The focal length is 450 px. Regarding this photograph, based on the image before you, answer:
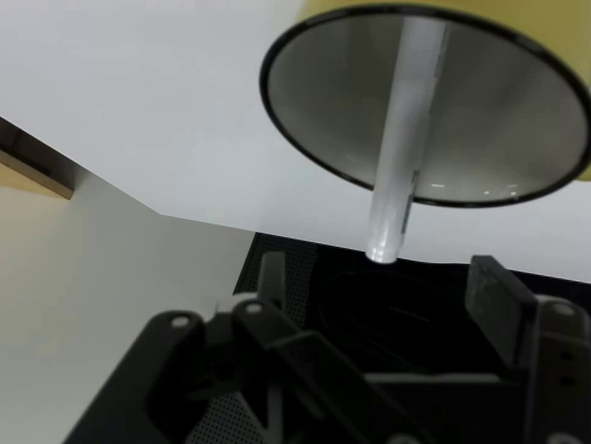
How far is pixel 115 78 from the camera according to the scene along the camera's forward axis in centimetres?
35.2

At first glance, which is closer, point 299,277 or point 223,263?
point 299,277

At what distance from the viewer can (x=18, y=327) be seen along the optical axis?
123.7 centimetres

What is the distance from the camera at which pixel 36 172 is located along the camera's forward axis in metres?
1.267

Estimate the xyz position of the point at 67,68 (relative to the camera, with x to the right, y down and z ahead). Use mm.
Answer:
(-183, -123, 364)

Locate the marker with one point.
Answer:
(404, 135)

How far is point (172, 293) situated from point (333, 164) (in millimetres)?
1082

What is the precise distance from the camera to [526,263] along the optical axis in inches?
17.63

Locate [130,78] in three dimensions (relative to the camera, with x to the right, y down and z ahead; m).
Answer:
(-0.126, -0.109, 0.345)

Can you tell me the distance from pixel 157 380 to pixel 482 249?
16.36 inches

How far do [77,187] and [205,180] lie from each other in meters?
1.030

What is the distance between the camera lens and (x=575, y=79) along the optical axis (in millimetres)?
100

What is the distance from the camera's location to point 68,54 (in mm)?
341

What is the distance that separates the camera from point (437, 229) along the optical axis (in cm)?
43.8

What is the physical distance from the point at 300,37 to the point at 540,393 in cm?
9.6

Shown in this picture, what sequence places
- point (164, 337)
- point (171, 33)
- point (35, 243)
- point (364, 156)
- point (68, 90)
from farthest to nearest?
point (35, 243) > point (68, 90) > point (171, 33) > point (364, 156) > point (164, 337)

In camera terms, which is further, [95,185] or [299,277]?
[95,185]

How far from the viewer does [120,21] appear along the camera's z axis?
0.917 feet
